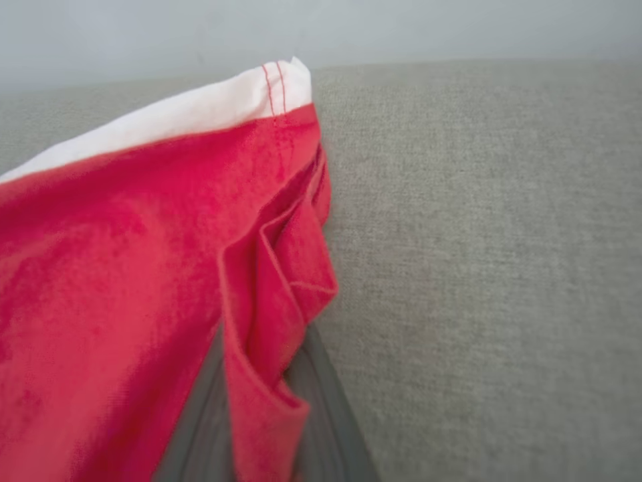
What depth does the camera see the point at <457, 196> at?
115 mm
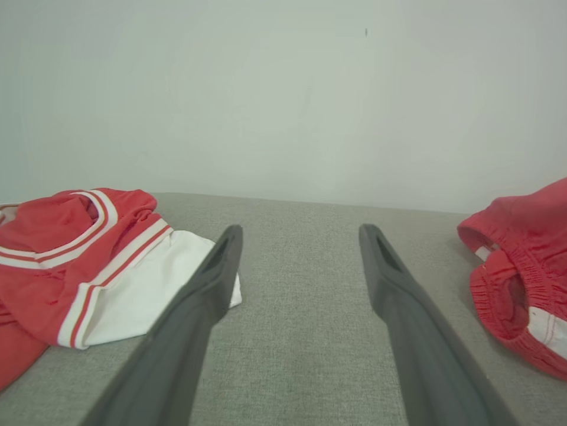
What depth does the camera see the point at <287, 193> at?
594 mm
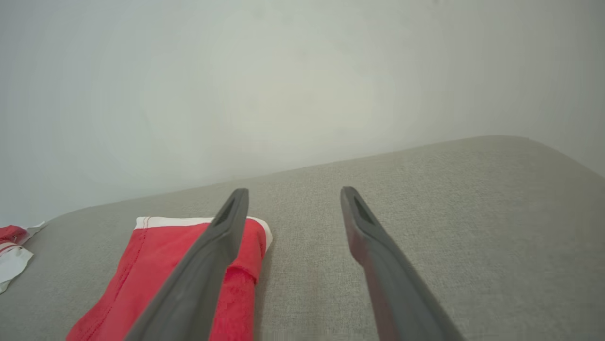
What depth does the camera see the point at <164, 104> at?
527 mm
